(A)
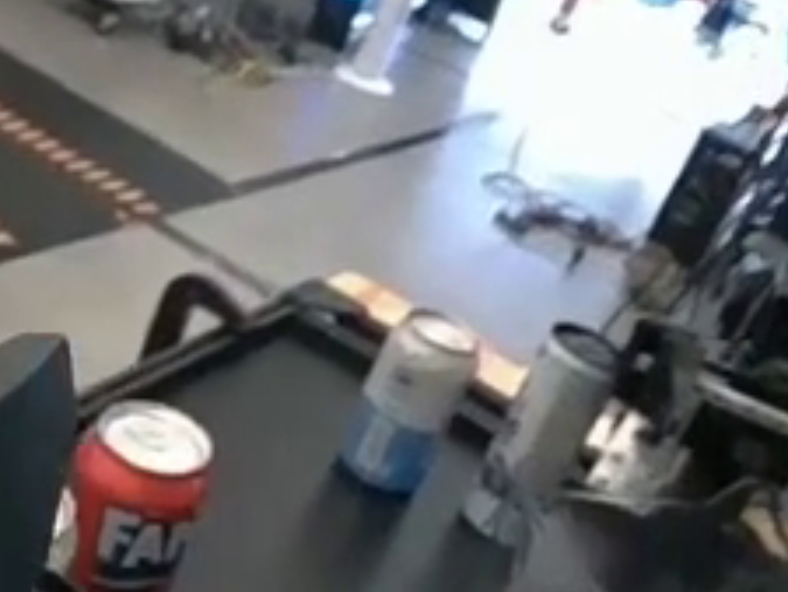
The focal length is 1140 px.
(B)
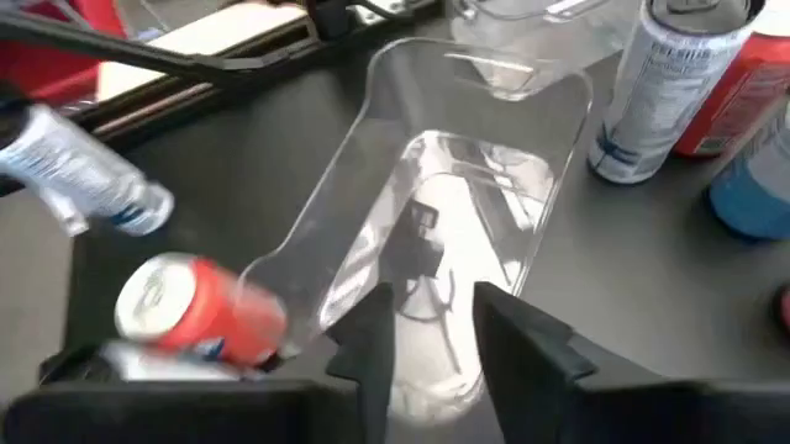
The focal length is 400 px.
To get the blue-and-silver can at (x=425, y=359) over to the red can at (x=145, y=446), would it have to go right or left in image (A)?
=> left
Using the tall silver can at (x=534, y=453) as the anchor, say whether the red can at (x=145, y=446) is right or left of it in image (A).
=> left
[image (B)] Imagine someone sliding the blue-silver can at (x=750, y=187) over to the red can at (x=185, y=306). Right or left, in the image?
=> left
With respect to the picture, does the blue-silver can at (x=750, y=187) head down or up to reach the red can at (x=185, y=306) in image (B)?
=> down
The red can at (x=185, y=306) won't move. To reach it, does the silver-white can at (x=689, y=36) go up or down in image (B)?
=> down
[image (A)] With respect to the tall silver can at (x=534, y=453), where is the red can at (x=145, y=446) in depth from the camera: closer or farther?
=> closer
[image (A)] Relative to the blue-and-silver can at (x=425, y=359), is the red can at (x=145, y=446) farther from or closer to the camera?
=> closer
